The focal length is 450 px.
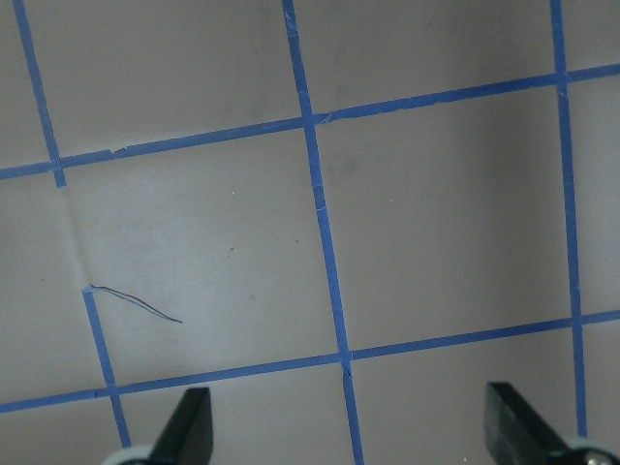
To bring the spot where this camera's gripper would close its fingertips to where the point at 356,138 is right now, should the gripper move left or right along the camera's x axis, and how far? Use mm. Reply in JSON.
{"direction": "right", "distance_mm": 31}

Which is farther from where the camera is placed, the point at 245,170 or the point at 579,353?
the point at 579,353

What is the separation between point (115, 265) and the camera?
1.477 feet

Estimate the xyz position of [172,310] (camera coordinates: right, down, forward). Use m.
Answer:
(-0.142, 0.079, 0.459)

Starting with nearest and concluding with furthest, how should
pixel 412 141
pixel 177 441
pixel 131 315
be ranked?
pixel 177 441 < pixel 412 141 < pixel 131 315

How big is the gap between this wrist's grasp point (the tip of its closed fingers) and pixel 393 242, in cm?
29.8

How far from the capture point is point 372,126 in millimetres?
426

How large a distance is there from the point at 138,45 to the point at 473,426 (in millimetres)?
509

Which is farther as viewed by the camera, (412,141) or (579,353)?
(579,353)

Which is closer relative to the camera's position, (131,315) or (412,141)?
(412,141)

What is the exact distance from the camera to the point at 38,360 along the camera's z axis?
18.47 inches

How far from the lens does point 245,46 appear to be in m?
0.41

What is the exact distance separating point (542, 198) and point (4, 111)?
52.1 centimetres

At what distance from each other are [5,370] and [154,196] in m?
0.25

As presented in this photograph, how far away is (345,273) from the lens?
45.2 centimetres

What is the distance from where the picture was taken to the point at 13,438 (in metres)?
0.49

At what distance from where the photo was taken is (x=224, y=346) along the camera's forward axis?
0.47 meters

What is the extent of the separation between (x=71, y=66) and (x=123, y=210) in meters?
0.14

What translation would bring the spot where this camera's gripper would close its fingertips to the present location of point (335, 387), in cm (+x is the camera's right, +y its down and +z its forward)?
(1.3, 10.5, 31.4)

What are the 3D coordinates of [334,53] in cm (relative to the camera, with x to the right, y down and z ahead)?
(2.1, -16.4, 41.4)

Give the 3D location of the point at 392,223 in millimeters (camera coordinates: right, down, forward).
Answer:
(79, -9, 442)

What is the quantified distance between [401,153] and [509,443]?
1.093 feet

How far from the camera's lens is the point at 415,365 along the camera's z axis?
0.47 meters

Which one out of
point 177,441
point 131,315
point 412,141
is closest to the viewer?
point 177,441

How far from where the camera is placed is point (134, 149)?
0.43m

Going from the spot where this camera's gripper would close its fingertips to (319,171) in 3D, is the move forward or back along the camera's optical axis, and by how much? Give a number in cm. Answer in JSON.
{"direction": "forward", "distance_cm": 27.3}

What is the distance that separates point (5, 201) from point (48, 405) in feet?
0.72
